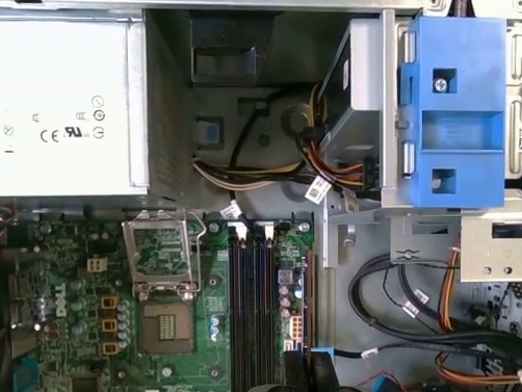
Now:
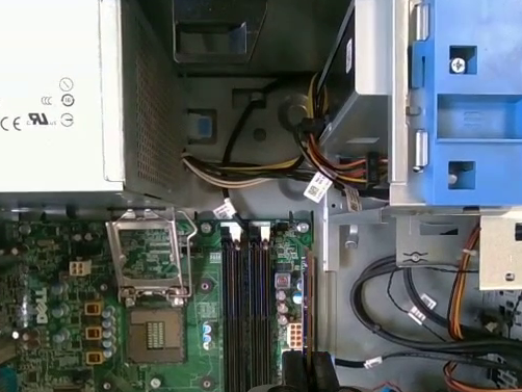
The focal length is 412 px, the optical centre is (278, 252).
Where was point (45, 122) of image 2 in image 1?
[79, 134]
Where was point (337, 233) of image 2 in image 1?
[336, 232]
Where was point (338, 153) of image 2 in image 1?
[337, 158]
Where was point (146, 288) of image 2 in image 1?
[158, 283]
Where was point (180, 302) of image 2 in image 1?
[190, 296]
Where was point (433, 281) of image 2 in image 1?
[424, 276]
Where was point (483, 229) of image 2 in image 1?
[463, 228]
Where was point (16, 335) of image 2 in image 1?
[37, 327]
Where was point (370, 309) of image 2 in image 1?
[367, 303]
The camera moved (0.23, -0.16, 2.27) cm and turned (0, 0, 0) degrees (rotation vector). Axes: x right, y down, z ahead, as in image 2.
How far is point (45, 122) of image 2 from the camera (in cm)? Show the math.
In image 1: (79, 134)
Lens distortion: small
Corrected for the turn = (79, 134) rotated by (0, 0, 0) degrees = (79, 134)
Disparity in x = 79 − 45 = 34 px
Pixels from centre = 79 − 278 = -199 px
Depth = (focal length × move right − pixels from centre × move ahead) ÷ disparity = (412 × 0.23 − (-199) × 2.27) ÷ 34 = (94.76 − (-451.73)) ÷ 34 = 546.49 ÷ 34 = 16.1 cm
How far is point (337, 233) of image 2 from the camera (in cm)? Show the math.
In image 1: (336, 232)
Lens distortion: small
Corrected for the turn = (336, 232) rotated by (0, 0, 0) degrees = (336, 232)
Disparity in x = 336 − 337 = -1 px, too small to triangulate
Estimated depth ≈ 31.3 cm
